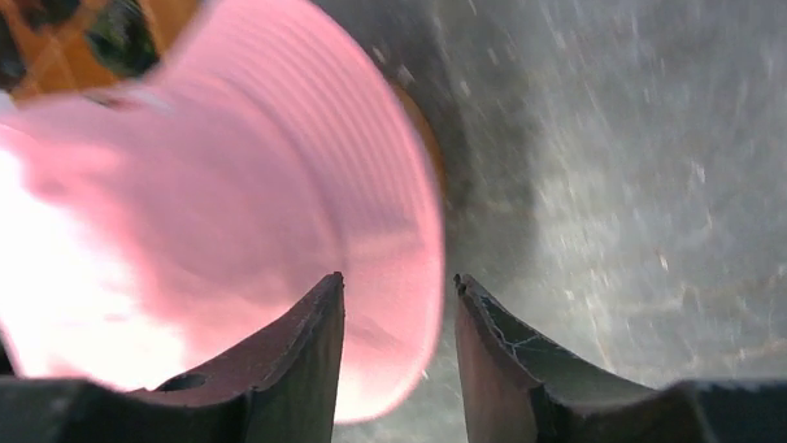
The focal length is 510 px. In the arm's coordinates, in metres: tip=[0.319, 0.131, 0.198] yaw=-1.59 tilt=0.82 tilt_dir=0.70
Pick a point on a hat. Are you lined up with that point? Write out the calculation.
Hat: pixel (183, 208)
Going straight down, the gripper lands at: (583, 186)
Error right in the image ≈ -0.100 m
Error up in the image ≈ 0.011 m (measured in the arm's xy plane; from this camera angle, the point appears below the landing spot)
Image right, in the arm's axes = (cos(yaw), sin(yaw)) = (cos(-1.59), sin(-1.59)) = (-0.019, -1.000)
Image up, in the arm's axes = (-sin(yaw), cos(yaw)) = (1.000, -0.019)
Move = error right * image right + error up * image up = -0.100 * (-0.019, -1.000) + 0.011 * (1.000, -0.019) = (0.013, 0.100) m
Goal = tip + move = (0.319, 0.131) + (0.013, 0.100) = (0.332, 0.231) m
Length of the move = sqrt(0.013^2 + 0.100^2) = 0.101 m
Lined up (within 0.02 m)? 0.101 >= 0.02, so no
